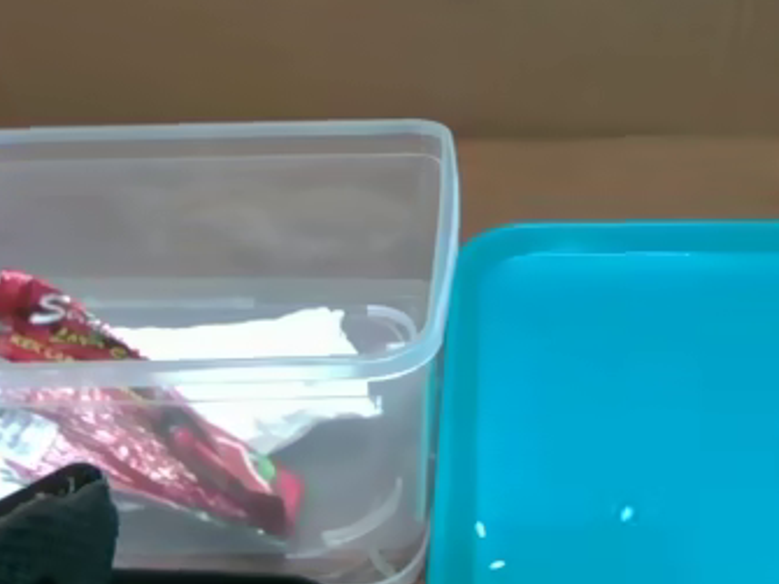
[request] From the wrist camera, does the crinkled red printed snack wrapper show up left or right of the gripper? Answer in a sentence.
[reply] To center on the crinkled red printed snack wrapper, the arm must translate left.
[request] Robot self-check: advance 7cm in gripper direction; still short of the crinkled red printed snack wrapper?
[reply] Yes.
